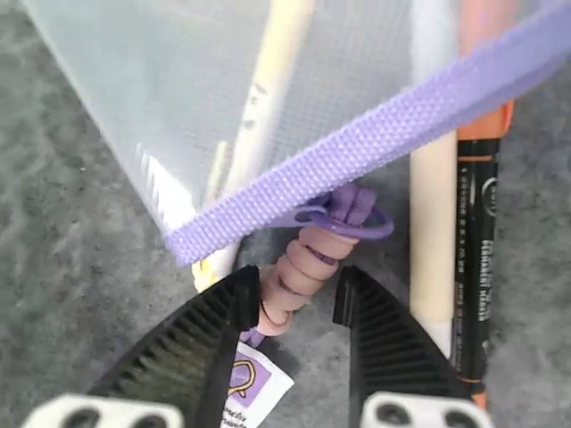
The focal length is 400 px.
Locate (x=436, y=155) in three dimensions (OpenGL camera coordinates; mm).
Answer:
(41, 17, -115)

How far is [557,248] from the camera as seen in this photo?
125 millimetres

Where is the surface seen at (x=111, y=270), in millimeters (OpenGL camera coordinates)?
(-63, -20, -140)

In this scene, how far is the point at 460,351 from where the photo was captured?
0.123 meters

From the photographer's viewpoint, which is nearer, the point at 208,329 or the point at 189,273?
the point at 208,329

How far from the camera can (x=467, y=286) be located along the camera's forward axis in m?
0.119

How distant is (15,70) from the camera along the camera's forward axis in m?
0.134

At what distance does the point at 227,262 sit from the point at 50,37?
0.094 metres

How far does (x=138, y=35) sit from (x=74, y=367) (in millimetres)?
118

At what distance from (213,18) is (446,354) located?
4.93 inches

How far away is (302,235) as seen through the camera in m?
0.116

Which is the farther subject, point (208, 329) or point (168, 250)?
point (168, 250)

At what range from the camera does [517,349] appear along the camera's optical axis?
0.426 ft

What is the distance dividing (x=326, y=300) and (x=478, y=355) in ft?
0.159

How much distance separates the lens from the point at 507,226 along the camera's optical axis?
0.414 feet

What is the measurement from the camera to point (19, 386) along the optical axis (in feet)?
0.491

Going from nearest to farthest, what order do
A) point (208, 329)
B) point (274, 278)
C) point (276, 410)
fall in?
point (208, 329), point (274, 278), point (276, 410)

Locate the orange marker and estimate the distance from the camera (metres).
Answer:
(481,259), 0.117 metres
